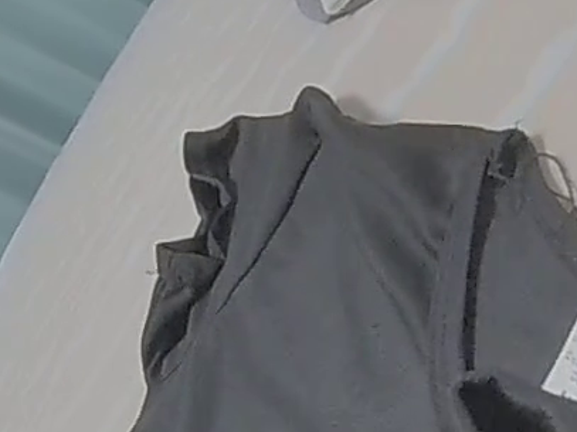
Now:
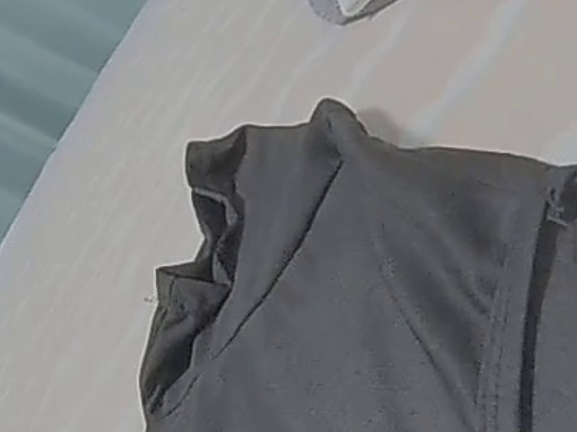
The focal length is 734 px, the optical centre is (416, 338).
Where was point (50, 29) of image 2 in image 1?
[49, 35]
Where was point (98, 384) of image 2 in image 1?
[102, 363]
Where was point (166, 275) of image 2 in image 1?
[165, 250]
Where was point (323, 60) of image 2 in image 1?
[309, 54]
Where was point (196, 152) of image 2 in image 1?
[193, 141]
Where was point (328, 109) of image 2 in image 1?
[309, 96]
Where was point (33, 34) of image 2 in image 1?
[36, 42]
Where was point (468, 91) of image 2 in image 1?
[431, 75]
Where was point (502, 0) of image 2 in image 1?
out of view
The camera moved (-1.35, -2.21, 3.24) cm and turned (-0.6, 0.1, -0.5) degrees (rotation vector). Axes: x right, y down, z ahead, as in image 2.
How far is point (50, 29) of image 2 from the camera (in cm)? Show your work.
In image 1: (49, 35)
Lens distortion: too large to triangulate
Depth: about 141.8 cm
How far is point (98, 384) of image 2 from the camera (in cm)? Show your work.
In image 1: (102, 363)
Lens distortion: too large to triangulate
Depth: about 49.3 cm
